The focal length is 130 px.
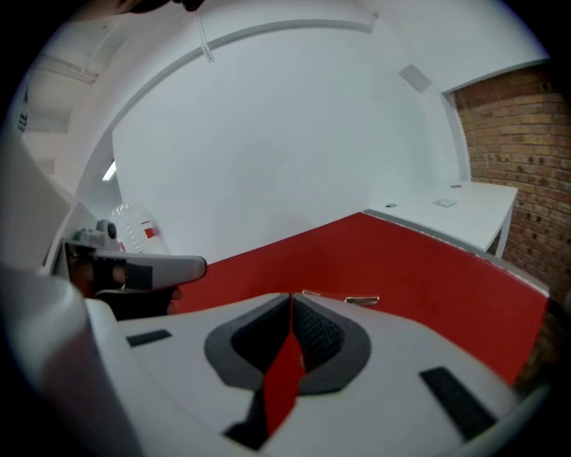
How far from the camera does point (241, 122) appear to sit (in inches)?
22.57

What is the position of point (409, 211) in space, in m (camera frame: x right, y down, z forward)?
(0.563, -0.070, 0.502)

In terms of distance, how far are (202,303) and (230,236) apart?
0.39 m

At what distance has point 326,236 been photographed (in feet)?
1.97

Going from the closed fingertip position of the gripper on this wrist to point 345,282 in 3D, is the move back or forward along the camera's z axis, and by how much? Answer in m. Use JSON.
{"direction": "forward", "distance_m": 0.211}

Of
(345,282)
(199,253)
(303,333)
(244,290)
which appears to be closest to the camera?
(303,333)

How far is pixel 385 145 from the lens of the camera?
2.061ft

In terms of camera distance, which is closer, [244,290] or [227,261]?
[244,290]

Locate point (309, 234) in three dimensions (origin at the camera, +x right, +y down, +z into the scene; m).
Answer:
(0.106, 0.038, 0.695)

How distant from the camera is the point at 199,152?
0.59m

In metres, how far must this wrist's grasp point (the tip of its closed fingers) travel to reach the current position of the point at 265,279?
0.38

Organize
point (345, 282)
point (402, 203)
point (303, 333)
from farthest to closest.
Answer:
point (402, 203) > point (345, 282) > point (303, 333)

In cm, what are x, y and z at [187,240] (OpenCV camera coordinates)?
(-62.2, 8.3, 71.8)

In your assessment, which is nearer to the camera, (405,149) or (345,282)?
(345,282)

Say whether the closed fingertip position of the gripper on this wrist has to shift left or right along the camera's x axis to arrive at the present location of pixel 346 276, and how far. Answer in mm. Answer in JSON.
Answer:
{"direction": "right", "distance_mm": 163}

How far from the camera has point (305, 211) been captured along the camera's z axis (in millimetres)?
719

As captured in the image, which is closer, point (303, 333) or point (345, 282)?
point (303, 333)

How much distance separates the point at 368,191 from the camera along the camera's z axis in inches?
27.54

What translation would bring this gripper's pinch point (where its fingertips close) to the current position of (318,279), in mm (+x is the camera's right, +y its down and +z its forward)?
(90, 98, 260)

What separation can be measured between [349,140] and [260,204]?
0.60 metres

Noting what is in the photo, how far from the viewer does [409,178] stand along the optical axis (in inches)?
26.64

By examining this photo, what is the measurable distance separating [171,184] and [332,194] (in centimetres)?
92.3

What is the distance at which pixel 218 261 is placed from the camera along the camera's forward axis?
0.75m

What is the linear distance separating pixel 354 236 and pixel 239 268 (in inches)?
20.75

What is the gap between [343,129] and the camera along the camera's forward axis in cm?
60.6

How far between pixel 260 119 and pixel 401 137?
2.792ft

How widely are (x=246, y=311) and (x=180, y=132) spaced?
96.1 centimetres
